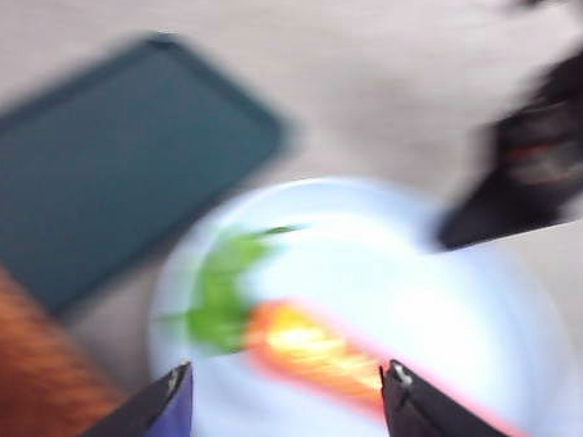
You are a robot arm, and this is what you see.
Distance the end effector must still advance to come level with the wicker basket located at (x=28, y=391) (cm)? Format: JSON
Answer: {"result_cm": 14.6}
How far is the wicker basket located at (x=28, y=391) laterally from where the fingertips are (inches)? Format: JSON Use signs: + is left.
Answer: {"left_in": 5.2}
